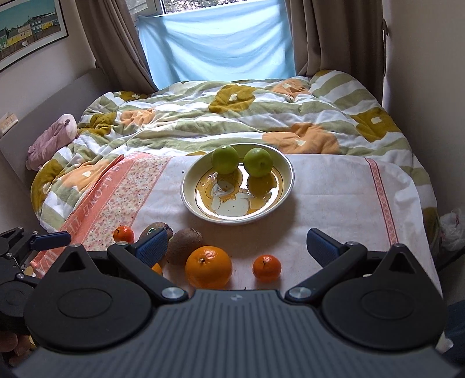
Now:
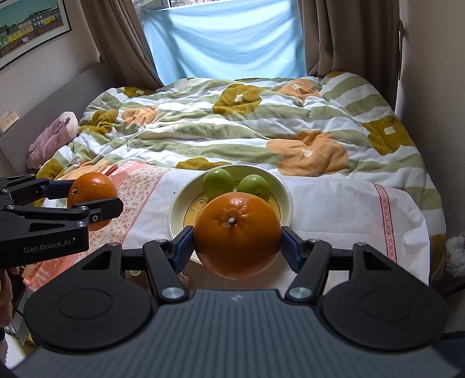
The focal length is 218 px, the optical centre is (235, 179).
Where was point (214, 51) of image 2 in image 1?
[207, 56]
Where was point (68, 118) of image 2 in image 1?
[68, 120]
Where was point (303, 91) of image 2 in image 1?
[294, 90]
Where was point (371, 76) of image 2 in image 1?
[357, 73]
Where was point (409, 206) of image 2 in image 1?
[397, 171]
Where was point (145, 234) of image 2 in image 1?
[157, 209]
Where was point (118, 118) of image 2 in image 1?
[116, 120]
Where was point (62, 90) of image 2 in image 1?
[60, 94]
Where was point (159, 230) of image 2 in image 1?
[171, 204]
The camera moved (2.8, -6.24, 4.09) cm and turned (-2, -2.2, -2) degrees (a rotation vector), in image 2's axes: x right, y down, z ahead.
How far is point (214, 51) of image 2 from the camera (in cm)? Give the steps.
In image 1: (207, 56)
Lens distortion: too large to triangulate
Depth ≈ 138.6 cm
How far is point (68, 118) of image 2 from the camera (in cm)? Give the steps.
In image 1: (68, 120)
Lens distortion: too large to triangulate
Depth ≈ 93.5 cm
